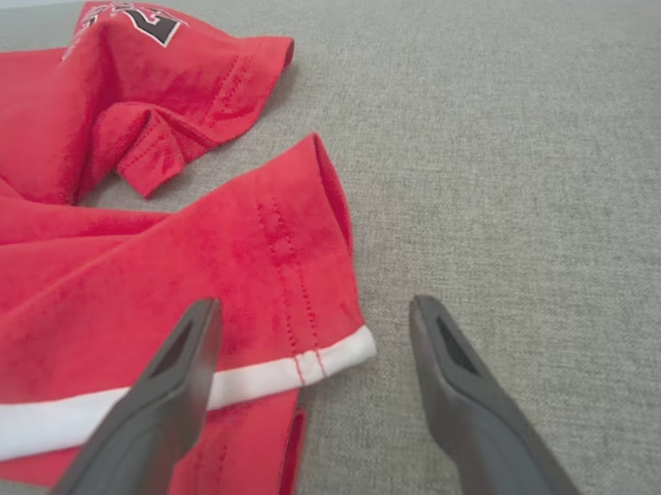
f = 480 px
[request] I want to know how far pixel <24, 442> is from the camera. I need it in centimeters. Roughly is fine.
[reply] 12 centimeters
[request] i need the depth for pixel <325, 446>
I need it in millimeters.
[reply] 116 millimeters
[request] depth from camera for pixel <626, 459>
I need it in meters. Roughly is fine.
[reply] 0.11 meters
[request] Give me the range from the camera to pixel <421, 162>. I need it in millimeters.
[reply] 183 millimeters
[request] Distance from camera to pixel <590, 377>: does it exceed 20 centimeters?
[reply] nope
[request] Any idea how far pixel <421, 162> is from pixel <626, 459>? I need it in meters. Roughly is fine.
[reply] 0.12 meters
